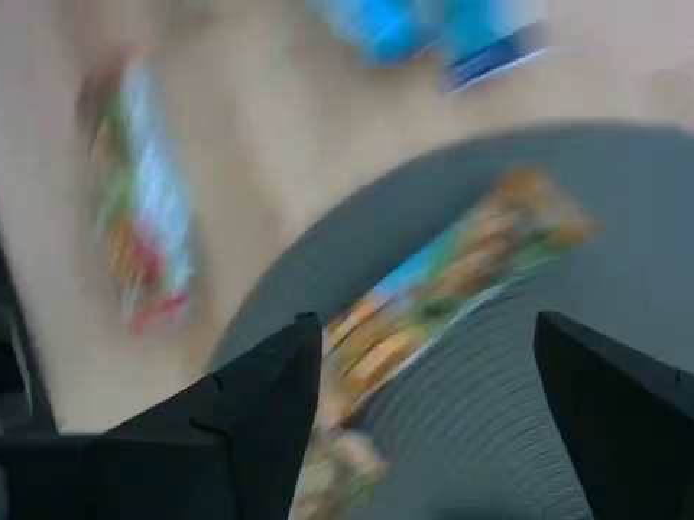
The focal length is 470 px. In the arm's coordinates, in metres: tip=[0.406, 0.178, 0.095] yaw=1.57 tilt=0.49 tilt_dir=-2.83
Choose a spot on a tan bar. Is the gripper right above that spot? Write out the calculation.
Tan bar: at (457, 275)
Spot straight below the gripper: (456, 325)
Offset right in the image ~ 0.001 m
Offset up in the image ~ 0.022 m
Image right, in the arm's axes = (cos(yaw), sin(yaw)) = (cos(1.57), sin(1.57)) = (0.001, 1.000)
Image up, in the arm's axes = (-sin(yaw), cos(yaw)) = (-1.000, 0.001)
Move = offset right * image right + offset up * image up = 0.001 * (0.001, 1.000) + 0.022 * (-1.000, 0.001) = (-0.022, 0.001) m
Goal = tip + move = (0.406, 0.178) + (-0.022, 0.001) = (0.384, 0.179) m
Distance to move = sqrt((-0.022)**2 + 0.001**2) = 0.022 m
Lined up (within 0.02 m)? 0.022 >= 0.02, so no
